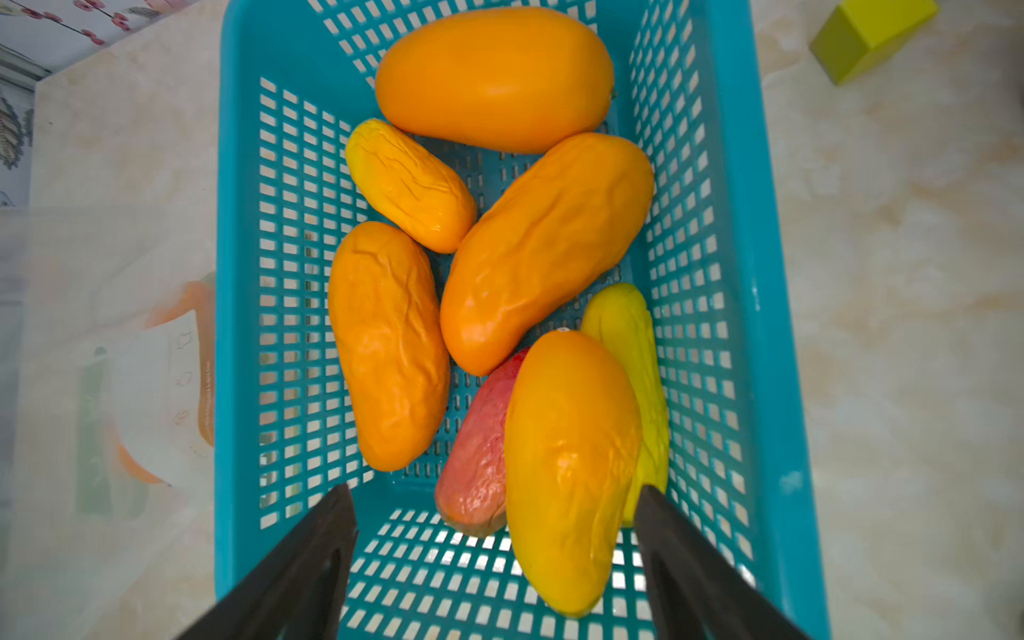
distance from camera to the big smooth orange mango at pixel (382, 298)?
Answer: 21.2 centimeters
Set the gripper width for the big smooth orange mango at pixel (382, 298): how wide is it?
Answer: 6.4 centimeters
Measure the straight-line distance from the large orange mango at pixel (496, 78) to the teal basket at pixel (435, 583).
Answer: 25.5 centimeters
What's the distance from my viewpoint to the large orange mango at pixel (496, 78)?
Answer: 18.8 centimeters
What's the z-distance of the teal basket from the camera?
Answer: 19.6 centimeters
